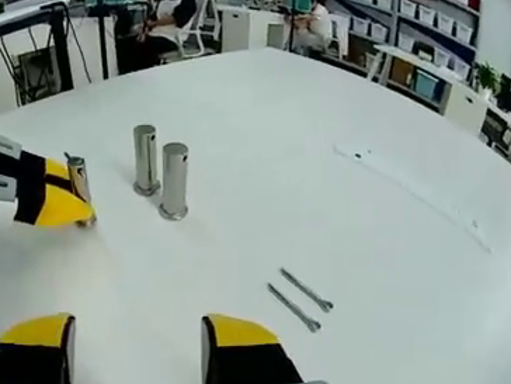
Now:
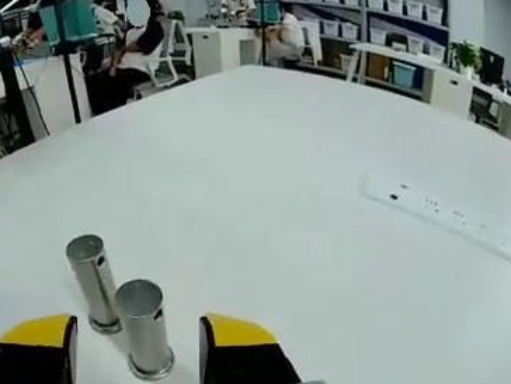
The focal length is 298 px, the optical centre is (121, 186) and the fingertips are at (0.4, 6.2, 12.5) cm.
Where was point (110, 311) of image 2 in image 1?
[150, 180]
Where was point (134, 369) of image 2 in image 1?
[163, 213]
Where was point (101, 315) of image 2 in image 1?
[144, 182]
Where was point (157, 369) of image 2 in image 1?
[178, 211]
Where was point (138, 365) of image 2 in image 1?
[166, 209]
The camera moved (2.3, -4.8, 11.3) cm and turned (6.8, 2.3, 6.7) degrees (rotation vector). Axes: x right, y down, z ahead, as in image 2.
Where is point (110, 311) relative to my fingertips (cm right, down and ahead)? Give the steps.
Same point in image 1: (150, 180)
Lens distortion: too large to triangulate
Depth by eye ≈ 16.1 cm
Right of the camera ≈ -0.7 cm
Down from the camera ≈ 7.2 cm
Offset = (right, down, depth) − fingertips = (-0.7, 7.2, 16.1) − (0.4, 6.2, 12.5) = (-1.1, 1.0, 3.6) cm
Would closing now pinch that exact spot? no
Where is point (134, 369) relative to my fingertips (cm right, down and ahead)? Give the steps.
Same point in image 1: (163, 213)
Lens distortion: too large to triangulate
Depth by eye ≈ 13.9 cm
Right of the camera ≈ 0.7 cm
Down from the camera ≈ 9.9 cm
Offset = (right, down, depth) − fingertips = (0.7, 9.9, 13.9) − (0.4, 6.2, 12.5) = (0.3, 3.7, 1.4) cm
Would closing now pinch that exact spot? no
